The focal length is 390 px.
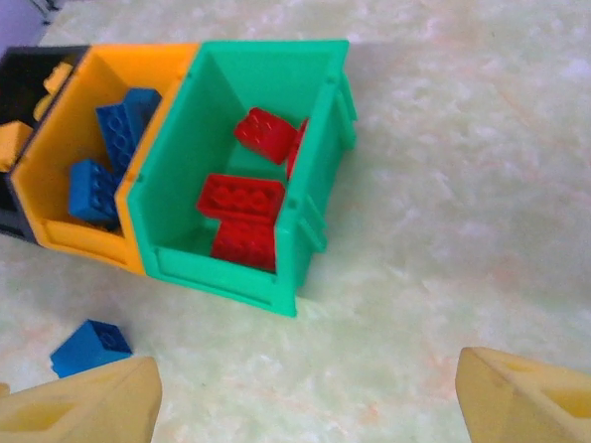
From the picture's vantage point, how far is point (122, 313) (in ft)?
1.05

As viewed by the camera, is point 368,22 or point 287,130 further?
point 368,22

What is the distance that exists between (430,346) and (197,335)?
0.17 m

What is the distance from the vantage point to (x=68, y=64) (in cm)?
37.0

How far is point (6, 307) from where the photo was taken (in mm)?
361

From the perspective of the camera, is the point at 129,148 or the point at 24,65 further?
the point at 24,65

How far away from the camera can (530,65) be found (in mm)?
294

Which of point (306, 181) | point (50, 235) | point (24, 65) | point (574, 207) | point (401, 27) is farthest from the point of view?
point (24, 65)

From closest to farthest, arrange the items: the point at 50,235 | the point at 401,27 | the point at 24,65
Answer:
the point at 50,235 < the point at 401,27 < the point at 24,65

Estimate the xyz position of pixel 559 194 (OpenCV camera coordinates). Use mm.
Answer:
(175, -18, 251)

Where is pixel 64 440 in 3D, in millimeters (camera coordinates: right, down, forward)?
(-36, 34, 59)

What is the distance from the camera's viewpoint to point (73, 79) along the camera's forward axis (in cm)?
33.3

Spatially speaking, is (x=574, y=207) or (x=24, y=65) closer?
(x=574, y=207)

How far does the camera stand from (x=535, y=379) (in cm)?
7.1

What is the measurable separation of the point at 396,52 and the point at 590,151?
0.17 m

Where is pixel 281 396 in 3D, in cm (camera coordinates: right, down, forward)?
(-0.9, 11.6, 25.5)

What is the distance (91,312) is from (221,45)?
0.802 ft

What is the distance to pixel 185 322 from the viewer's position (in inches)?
11.75

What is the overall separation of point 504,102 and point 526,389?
278 mm

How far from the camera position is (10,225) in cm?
35.3

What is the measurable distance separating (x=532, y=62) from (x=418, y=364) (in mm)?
245

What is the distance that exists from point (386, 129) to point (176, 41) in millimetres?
282

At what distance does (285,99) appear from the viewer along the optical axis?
31.8cm
